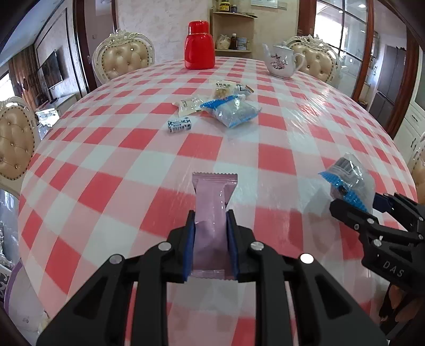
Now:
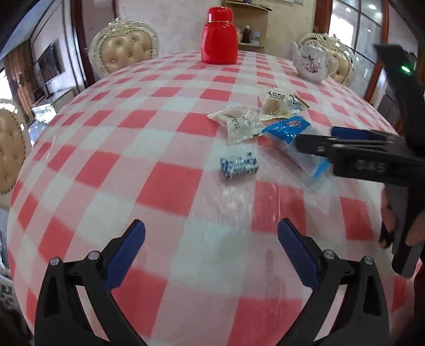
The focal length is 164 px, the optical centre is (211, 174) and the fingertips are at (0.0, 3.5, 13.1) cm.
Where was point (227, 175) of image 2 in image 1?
[170, 129]
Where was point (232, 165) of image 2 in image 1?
[173, 123]
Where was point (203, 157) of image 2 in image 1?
[161, 124]
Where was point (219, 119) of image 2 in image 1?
[178, 104]
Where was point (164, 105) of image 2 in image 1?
[146, 100]
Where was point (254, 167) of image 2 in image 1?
[187, 124]
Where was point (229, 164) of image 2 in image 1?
[172, 123]
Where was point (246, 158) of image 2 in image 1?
[183, 119]
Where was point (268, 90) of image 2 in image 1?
[217, 82]
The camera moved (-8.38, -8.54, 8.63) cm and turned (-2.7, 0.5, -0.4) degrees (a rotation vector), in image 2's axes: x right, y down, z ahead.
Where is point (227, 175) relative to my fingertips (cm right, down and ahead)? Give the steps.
Match in image 1: (170, 129)
Lens distortion: small
Corrected for the turn = (170, 129) rotated by (2.7, -0.5, 0.4) degrees = (168, 120)
Parallax in x = 168 - 227 = -59 px
Pixels from centre = 168 - 211 = -43 px
Depth = (focal length * move right - pixels from centre * move ahead) / parallax = (164 * (-8.38) - (-43) * 8.63) / (-59) = (-1374.32 - (-371.09)) / (-59) = -1003.23 / (-59) = 17.0 cm
Right of the camera = (x - centre x) * depth / focal length = (227 - 211) * 17.0 / 164 = 1.7 cm
Down from the camera = (y - centre y) * depth / focal length = (175 - 174) * 17.0 / 164 = 0.1 cm
From the fingertips = (right, down, depth) - fingertips = (1.7, 0.1, 17.0) - (0.0, 3.5, 13.1) = (1.7, -3.4, 3.9) cm
Between the fingers? no
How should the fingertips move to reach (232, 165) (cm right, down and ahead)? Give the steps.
Match in image 1: (173, 123)
Lens distortion: small
Corrected for the turn = (173, 123) rotated by (2.7, -0.5, 0.4) degrees = (171, 114)
Parallax in x = 171 - 232 = -61 px
Pixels from centre = 171 - 211 = -40 px
Depth = (focal length * move right - pixels from centre * move ahead) / parallax = (164 * (-8.38) - (-40) * 8.63) / (-61) = (-1374.32 - (-345.2)) / (-61) = -1029.12 / (-61) = 16.9 cm
Right of the camera = (x - centre x) * depth / focal length = (232 - 211) * 16.9 / 164 = 2.2 cm
Down from the camera = (y - centre y) * depth / focal length = (165 - 174) * 16.9 / 164 = -0.9 cm
From the fingertips = (right, down, depth) - fingertips = (2.2, -0.9, 16.9) - (0.0, 3.5, 13.1) = (2.2, -4.4, 3.8) cm
Between the fingers? no
